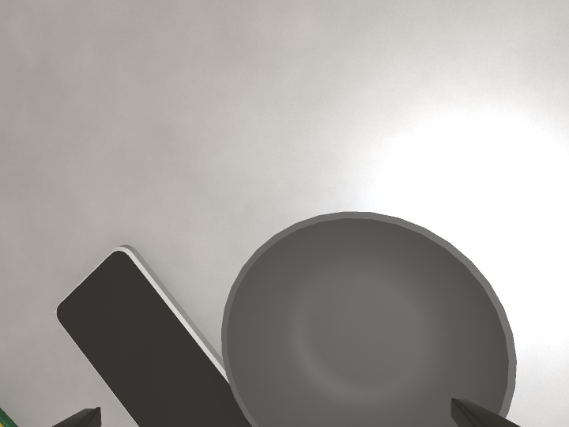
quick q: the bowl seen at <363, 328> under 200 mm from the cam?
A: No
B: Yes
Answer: A
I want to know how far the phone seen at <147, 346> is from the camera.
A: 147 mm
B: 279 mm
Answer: B
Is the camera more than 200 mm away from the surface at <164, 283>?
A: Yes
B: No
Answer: A
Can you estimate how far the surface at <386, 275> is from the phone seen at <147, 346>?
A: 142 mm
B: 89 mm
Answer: A
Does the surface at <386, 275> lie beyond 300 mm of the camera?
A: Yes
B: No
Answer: B
